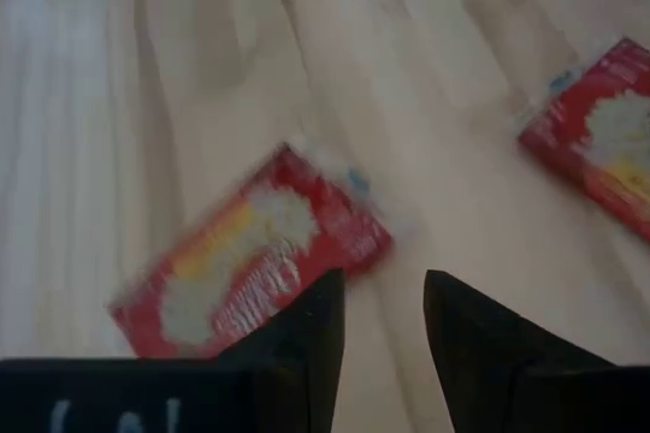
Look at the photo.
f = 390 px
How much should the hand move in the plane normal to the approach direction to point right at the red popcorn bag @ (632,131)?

You'd move 5.9 inches to the right and 1.1 inches up.

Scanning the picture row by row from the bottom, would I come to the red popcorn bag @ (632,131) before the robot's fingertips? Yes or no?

No.

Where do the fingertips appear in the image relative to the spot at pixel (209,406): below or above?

The fingertips appear above the spot at pixel (209,406) in the image.

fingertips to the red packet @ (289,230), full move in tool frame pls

In the gripper frame, the offset from the fingertips to the red packet @ (289,230) is 2.0 inches to the left, 1.3 inches down and 5.0 inches forward.

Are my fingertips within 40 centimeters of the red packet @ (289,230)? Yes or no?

yes

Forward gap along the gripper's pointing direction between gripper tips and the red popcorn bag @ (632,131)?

5.2 inches ahead.

